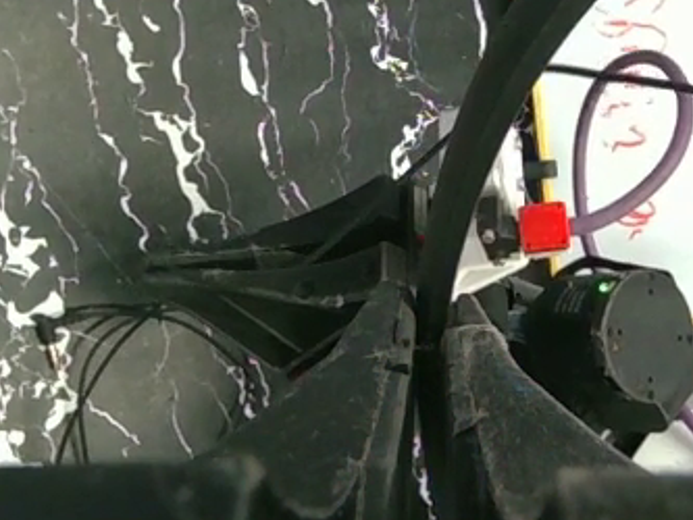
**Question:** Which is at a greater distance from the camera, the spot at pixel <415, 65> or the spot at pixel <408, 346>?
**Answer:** spot at pixel <415, 65>

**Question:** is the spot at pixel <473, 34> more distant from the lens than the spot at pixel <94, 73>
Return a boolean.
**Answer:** True

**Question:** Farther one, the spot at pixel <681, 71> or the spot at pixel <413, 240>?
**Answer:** spot at pixel <681, 71>

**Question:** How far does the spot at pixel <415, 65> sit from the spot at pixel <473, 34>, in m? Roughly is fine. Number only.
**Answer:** 0.06

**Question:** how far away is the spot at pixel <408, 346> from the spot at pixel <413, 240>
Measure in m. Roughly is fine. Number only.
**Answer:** 0.26

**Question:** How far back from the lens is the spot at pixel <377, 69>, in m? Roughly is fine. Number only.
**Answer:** 0.59

